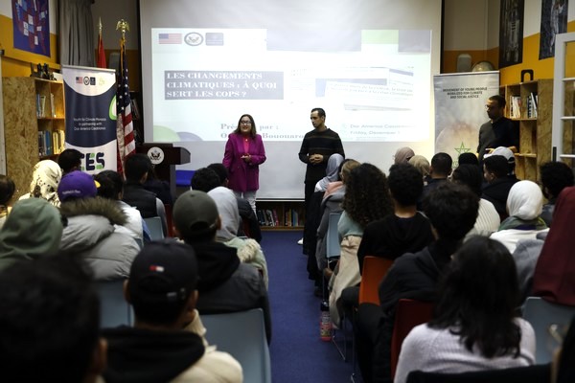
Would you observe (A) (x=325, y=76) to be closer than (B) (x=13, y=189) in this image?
No

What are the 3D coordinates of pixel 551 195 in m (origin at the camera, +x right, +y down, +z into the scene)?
(1.54, 0.03, 3.62)

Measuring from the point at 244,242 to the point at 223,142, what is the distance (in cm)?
557

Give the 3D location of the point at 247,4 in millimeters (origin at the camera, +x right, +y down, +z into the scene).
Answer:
(-531, -2502, 8273)

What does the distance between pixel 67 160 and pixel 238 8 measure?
4.30 meters

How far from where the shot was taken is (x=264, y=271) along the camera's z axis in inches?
112

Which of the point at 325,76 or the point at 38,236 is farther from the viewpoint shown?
the point at 325,76

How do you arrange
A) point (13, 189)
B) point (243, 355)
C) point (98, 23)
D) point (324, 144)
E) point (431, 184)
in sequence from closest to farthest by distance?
point (243, 355)
point (13, 189)
point (431, 184)
point (324, 144)
point (98, 23)

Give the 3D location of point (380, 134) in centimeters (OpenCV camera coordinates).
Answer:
(127, -78, 844)

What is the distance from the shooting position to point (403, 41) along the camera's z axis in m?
8.36

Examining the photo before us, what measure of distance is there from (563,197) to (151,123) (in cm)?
666

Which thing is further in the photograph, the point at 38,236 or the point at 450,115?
the point at 450,115

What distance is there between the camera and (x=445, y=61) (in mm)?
8891

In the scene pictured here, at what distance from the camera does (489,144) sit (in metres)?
6.98

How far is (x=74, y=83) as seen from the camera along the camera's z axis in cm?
654

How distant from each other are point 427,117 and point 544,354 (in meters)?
6.32

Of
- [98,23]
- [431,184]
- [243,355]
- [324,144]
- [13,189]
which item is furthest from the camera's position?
[98,23]

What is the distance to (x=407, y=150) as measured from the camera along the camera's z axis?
20.1 ft

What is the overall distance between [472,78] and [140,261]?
23.0ft

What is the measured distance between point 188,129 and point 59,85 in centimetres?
195

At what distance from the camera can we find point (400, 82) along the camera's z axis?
8398 mm

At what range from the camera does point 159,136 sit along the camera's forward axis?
8.35 metres

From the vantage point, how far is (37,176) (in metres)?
4.39
